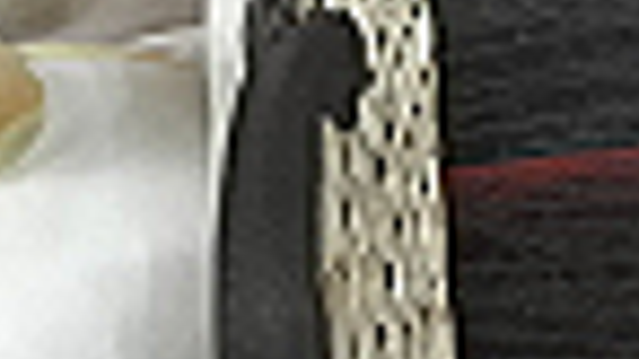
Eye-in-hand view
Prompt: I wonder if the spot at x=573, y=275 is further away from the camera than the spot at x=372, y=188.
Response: Yes.

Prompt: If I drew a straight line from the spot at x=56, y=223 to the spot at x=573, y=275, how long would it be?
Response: 200 millimetres.

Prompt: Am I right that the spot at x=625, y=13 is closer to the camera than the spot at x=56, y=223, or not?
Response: No.

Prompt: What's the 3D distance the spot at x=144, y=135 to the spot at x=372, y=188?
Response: 66 millimetres.

